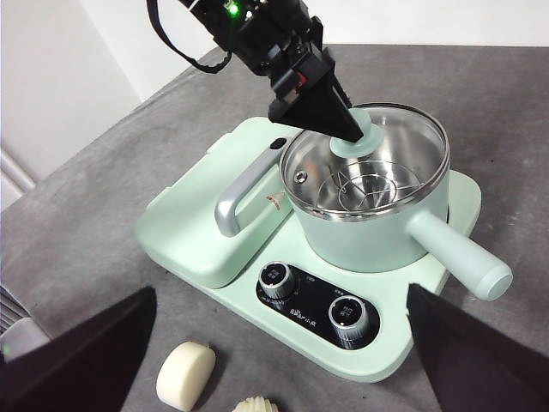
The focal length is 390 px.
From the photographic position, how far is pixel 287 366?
1.297 feet

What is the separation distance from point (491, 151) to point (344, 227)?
294mm

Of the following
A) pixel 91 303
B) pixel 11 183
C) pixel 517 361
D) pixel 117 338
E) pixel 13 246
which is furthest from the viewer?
pixel 11 183

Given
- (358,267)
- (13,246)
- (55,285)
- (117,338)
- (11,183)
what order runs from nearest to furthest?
1. (117,338)
2. (358,267)
3. (55,285)
4. (13,246)
5. (11,183)

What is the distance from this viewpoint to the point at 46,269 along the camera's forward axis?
0.63 m

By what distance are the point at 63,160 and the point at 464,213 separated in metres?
1.56

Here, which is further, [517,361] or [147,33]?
[147,33]

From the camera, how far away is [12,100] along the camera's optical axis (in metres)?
1.35

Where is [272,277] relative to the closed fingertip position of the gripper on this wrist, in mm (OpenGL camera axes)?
(-10, -43, -262)

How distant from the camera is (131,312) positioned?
104 mm

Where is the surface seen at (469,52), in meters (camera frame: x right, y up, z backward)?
(0.326, 0.263, -0.673)

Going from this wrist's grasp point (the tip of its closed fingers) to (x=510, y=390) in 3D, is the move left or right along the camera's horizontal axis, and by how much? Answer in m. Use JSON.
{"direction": "right", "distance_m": 0.043}

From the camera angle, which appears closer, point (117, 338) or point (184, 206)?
point (117, 338)

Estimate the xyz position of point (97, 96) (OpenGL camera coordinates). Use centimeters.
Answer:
(-73.6, 43.3, -155.5)

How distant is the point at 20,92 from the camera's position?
1358 millimetres

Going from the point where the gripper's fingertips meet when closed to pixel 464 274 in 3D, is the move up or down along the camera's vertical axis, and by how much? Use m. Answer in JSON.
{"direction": "down", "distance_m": 0.022}

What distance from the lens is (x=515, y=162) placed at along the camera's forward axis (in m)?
0.48

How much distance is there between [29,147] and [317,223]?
57.93 inches

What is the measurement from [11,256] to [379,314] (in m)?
0.66

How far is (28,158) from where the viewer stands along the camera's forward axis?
1446 millimetres

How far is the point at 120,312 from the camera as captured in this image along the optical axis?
10.2 cm

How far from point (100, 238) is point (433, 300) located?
0.63 m

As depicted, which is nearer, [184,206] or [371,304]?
[371,304]

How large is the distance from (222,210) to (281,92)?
0.16m

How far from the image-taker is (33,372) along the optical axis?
0.07 m

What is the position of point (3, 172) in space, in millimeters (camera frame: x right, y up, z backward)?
(-1004, 116, -1403)

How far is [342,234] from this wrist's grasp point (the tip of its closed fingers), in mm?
223
